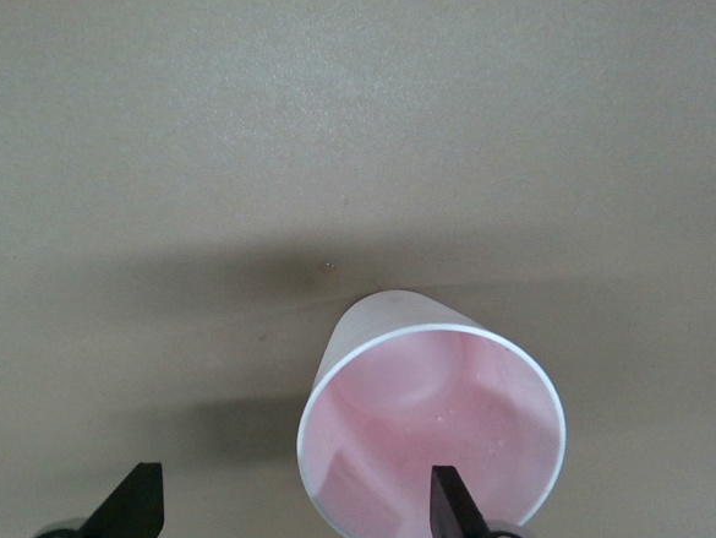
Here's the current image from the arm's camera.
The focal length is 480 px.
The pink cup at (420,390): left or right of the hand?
right
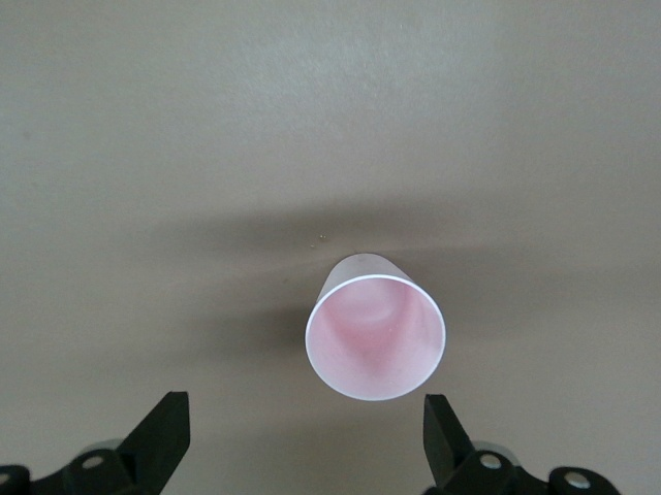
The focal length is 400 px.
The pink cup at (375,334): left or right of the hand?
right
